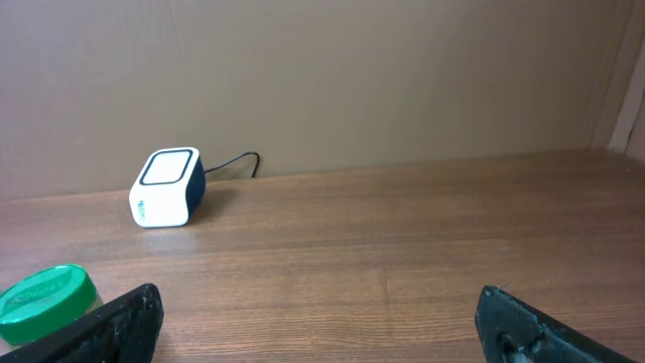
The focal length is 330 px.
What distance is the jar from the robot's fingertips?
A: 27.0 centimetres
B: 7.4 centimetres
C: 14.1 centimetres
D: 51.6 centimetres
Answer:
A
